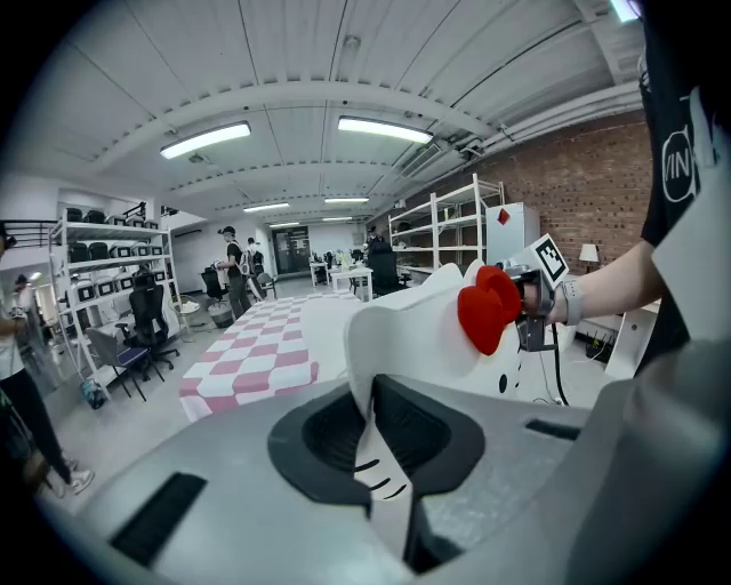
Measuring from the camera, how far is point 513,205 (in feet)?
4.98

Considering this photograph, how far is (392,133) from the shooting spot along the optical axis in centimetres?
171.0

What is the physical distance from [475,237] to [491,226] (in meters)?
0.99

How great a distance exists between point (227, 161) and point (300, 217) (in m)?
3.22

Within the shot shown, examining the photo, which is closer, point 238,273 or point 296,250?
point 238,273

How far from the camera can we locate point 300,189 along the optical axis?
4200 millimetres

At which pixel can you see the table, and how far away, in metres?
(256, 355), 0.417 metres

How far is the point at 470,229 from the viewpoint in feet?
9.39

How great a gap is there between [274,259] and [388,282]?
464.6 centimetres

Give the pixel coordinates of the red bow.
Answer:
(488, 307)

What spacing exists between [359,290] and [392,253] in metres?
1.30

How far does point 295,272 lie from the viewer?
578.2 centimetres

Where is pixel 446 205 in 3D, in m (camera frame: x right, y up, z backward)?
(1.544, 1.672, -3.014)

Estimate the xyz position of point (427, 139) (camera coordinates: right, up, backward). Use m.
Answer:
(0.821, 2.040, -1.830)

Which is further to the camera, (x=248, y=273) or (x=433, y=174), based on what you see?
(x=433, y=174)

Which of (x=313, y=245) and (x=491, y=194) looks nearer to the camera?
(x=491, y=194)

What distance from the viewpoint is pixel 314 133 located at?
2.03 metres

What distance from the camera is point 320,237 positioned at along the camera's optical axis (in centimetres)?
557.7

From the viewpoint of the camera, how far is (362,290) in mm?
3465
